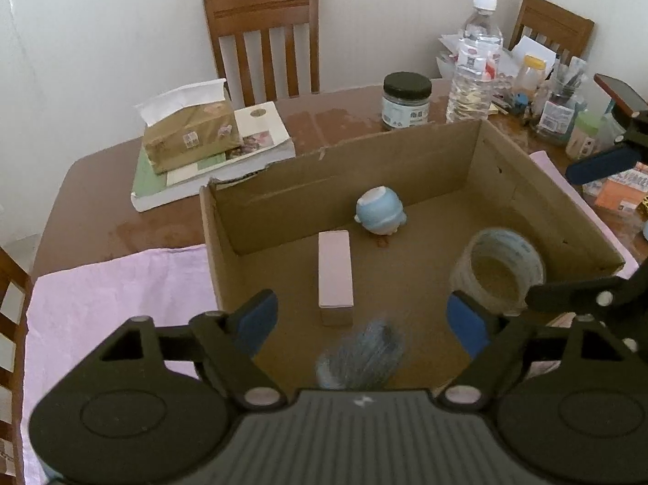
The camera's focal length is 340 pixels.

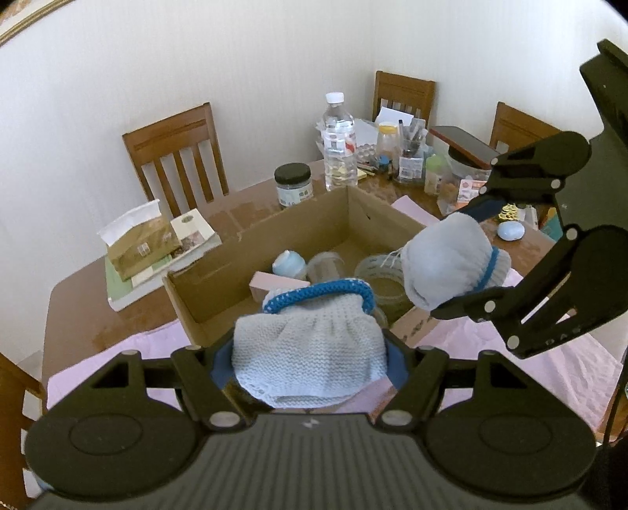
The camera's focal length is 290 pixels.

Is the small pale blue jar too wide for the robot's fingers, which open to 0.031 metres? Yep.
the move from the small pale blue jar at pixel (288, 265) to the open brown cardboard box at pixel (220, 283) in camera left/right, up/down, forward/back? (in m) 0.092 to the left; 0.024 down; 0.014 back
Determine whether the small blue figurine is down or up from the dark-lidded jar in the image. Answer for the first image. down
